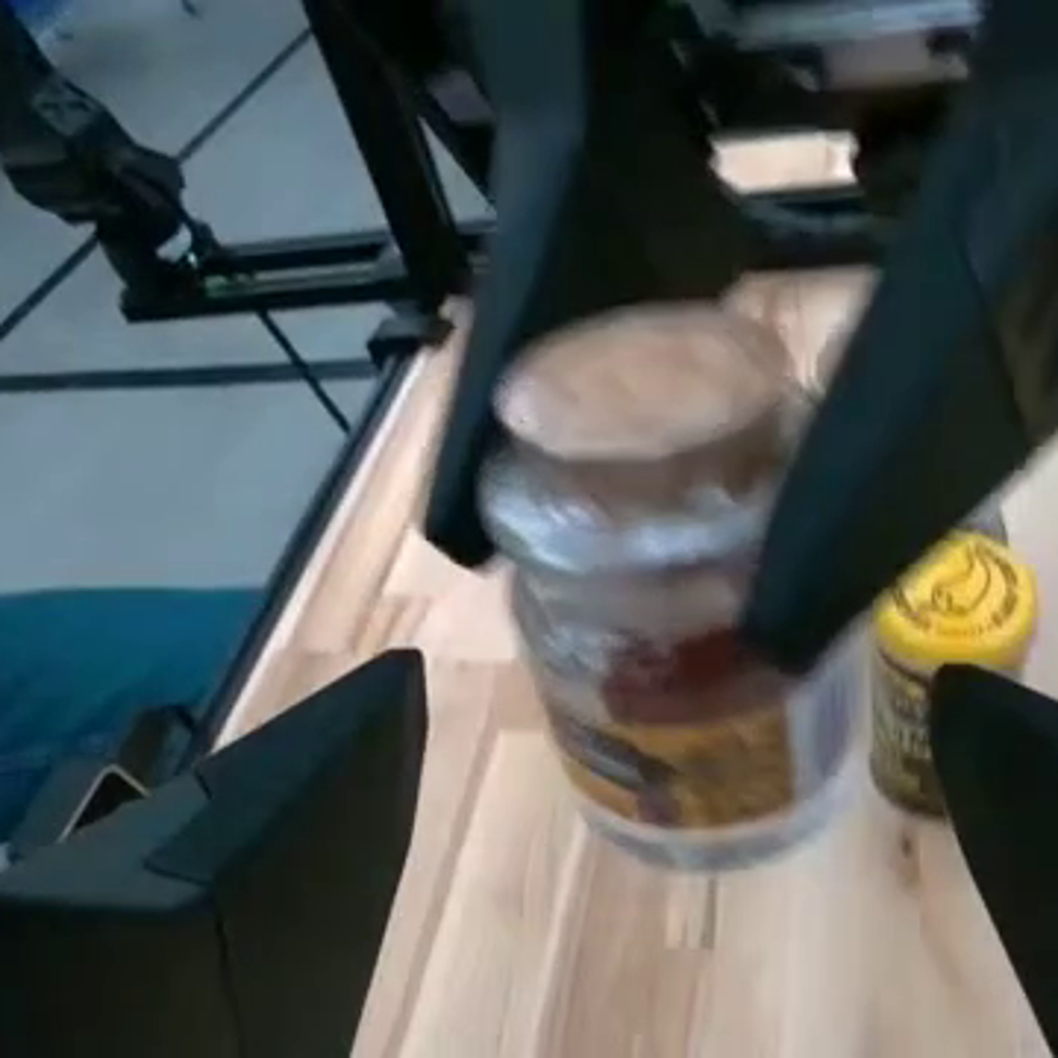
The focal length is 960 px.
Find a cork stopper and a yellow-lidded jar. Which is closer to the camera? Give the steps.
Cork stopper: pixel (639, 401), depth ≈ 9.5 cm
Yellow-lidded jar: pixel (953, 618), depth ≈ 28.2 cm
Comparison: 9.5 < 28.2
Closer to the camera: cork stopper
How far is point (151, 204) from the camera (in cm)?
70.5
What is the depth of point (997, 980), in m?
0.311
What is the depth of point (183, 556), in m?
1.724
